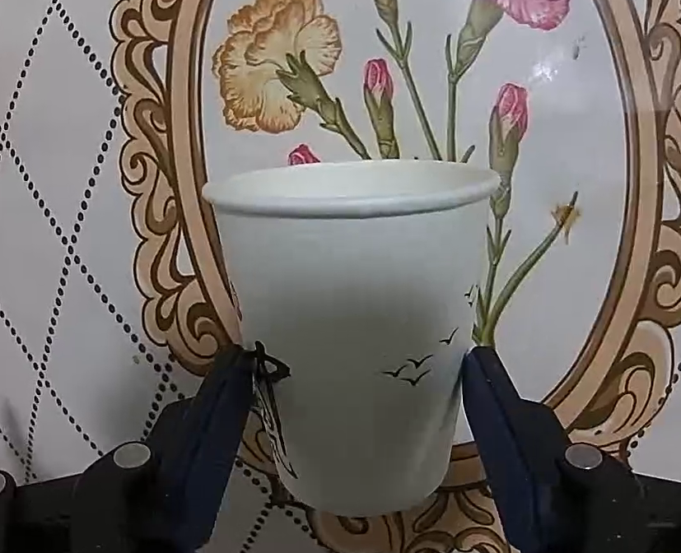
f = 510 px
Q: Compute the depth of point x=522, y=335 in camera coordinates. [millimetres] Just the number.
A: 161
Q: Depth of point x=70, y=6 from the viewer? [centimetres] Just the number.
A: 16.4
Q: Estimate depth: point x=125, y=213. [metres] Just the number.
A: 0.176
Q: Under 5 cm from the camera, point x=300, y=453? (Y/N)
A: N
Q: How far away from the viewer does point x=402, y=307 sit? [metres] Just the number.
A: 0.099
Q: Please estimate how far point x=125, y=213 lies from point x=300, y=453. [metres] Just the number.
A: 0.112
